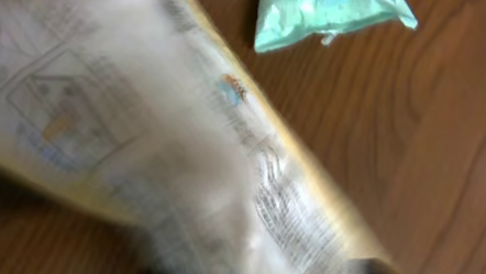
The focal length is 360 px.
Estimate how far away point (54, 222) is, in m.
0.16
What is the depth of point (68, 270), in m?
0.16
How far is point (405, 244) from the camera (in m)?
0.21
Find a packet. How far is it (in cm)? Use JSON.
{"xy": [322, 1], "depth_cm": 17.5}
